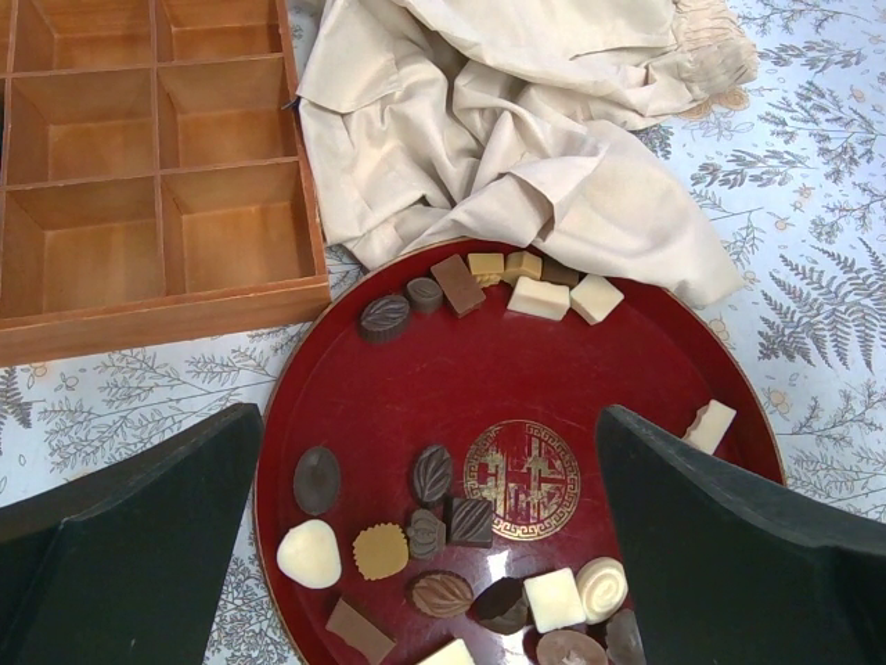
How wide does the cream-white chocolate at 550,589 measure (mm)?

Somewhere near 27 mm.

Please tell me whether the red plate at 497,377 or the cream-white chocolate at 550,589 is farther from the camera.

The red plate is deeper.

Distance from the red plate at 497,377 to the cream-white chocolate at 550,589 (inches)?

About 4.9 in.

